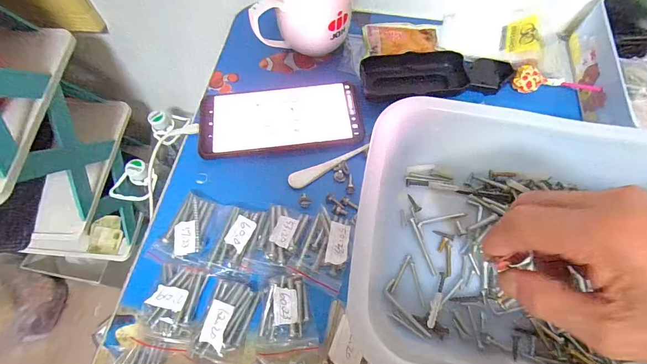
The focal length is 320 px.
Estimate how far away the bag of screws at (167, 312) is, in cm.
25.6
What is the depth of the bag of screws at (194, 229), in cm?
28.1
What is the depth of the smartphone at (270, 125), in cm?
33.4
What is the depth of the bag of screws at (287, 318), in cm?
25.4
